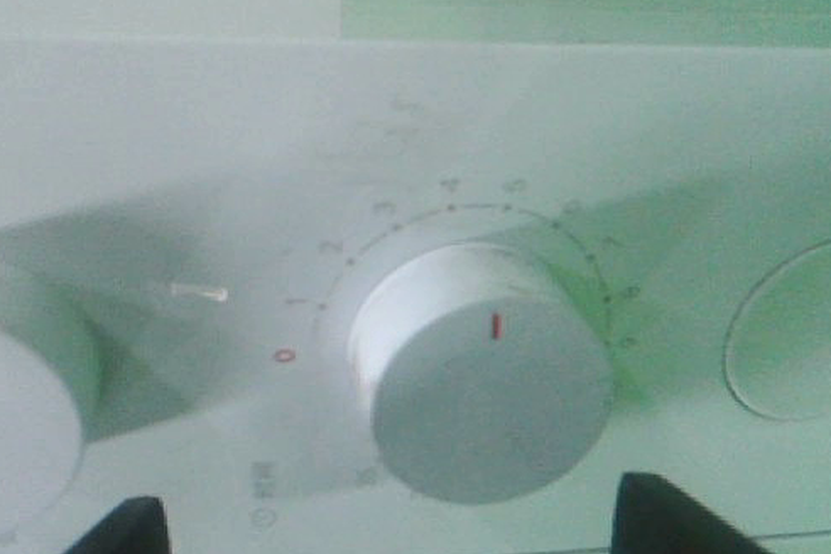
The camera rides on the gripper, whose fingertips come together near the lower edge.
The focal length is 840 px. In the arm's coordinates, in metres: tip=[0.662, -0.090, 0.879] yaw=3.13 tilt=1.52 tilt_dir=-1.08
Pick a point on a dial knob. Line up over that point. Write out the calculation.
Dial knob: pixel (480, 374)
Spot straight below the gripper: (371, 544)
Gap right in the image ≈ 0.019 m
Gap up in the image ≈ 0.017 m
Image right, in the arm's axes = (cos(yaw), sin(yaw)) = (cos(3.13), sin(3.13)) = (-1.000, 0.012)
Image up, in the arm's axes = (-sin(yaw), cos(yaw)) = (-0.012, -1.000)
Move = gap right * image right + gap up * image up = 0.019 * (-1.000, 0.012) + 0.017 * (-0.012, -1.000) = (-0.019, -0.017) m
New position = tip + move = (0.662, -0.090) + (-0.019, -0.017) = (0.643, -0.107) m
Distance to move = sqrt((-0.019)^2 + (-0.017)^2) = 0.025 m
Lined up before moving (within 0.02 m)? 0.025 >= 0.02, so no
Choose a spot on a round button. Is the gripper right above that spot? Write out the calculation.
Round button: pixel (818, 326)
Spot straight below the gripper: (371, 544)
Gap right in the image ≈ 0.017 m
Gap up in the image ≈ 0.035 m
Image right, in the arm's axes = (cos(yaw), sin(yaw)) = (cos(3.13), sin(3.13)) = (-1.000, 0.012)
Image up, in the arm's axes = (-sin(yaw), cos(yaw)) = (-0.012, -1.000)
Move = gap right * image right + gap up * image up = 0.017 * (-1.000, 0.012) + 0.035 * (-0.012, -1.000) = (-0.017, -0.035) m
New position = tip + move = (0.662, -0.090) + (-0.017, -0.035) = (0.645, -0.125) m
Distance to move = sqrt((-0.017)^2 + (-0.035)^2) = 0.039 m
Lined up (within 0.02 m)? 0.039 >= 0.02, so no
